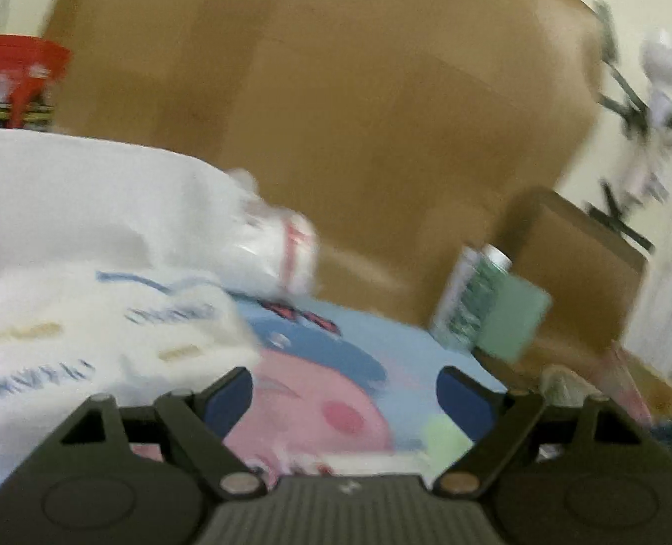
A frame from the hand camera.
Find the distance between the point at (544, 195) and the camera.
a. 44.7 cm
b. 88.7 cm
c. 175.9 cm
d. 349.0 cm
a.
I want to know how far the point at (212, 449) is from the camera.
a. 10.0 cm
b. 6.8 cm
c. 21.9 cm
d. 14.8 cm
b.
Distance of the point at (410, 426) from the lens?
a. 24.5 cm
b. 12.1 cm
a.
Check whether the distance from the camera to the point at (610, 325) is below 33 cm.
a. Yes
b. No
b.
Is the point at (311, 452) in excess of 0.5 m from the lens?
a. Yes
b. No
b.
